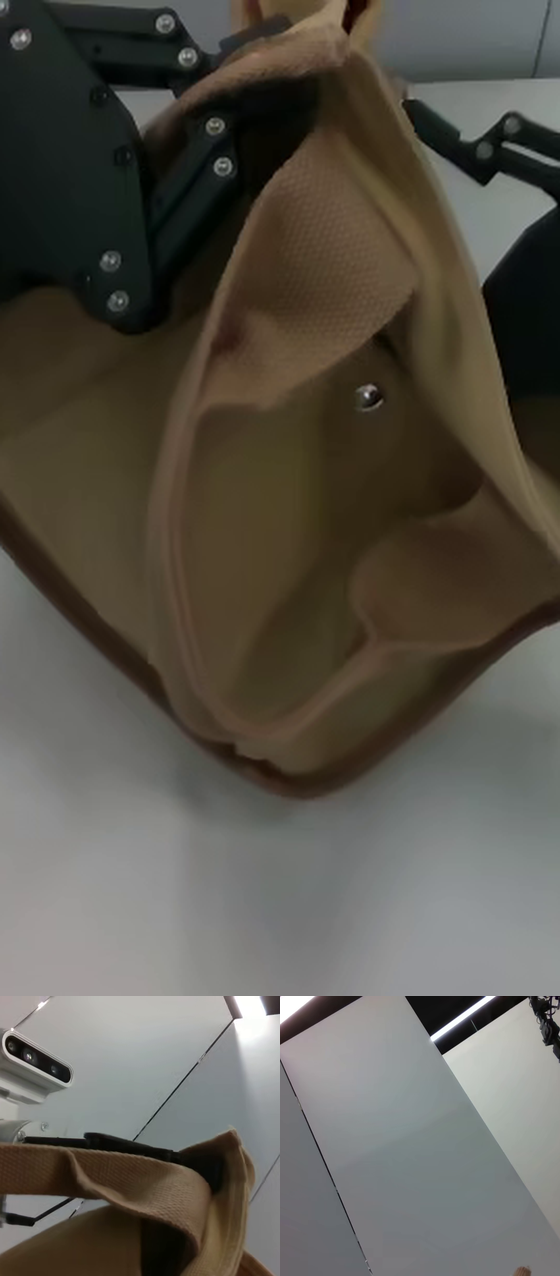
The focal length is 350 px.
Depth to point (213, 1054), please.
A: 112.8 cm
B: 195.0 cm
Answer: A
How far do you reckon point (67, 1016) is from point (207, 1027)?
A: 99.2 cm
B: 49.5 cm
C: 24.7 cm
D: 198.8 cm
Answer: B
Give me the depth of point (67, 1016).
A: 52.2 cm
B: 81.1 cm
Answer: B
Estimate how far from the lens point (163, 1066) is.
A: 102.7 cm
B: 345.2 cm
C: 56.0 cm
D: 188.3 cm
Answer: A
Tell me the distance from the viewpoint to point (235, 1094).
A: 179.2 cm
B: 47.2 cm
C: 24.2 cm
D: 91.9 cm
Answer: D
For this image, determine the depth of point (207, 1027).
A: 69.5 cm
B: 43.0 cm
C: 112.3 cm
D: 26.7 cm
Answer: C
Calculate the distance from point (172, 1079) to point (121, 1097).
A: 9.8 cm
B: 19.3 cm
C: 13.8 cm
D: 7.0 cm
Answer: B
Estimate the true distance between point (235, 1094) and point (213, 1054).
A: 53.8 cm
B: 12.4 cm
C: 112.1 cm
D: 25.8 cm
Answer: D
